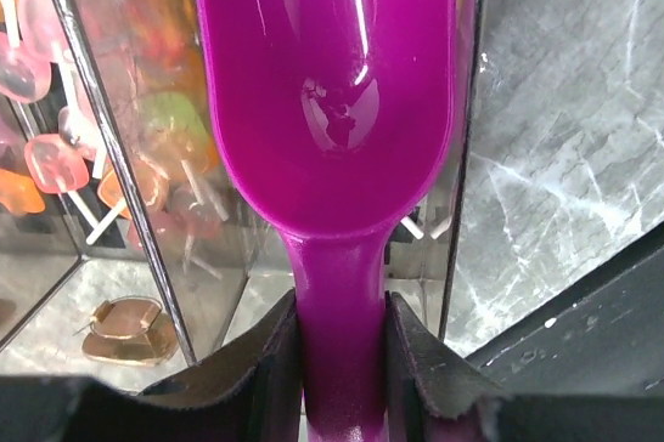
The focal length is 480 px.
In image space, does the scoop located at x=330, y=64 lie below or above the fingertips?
above
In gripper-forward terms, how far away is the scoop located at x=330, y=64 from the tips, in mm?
21
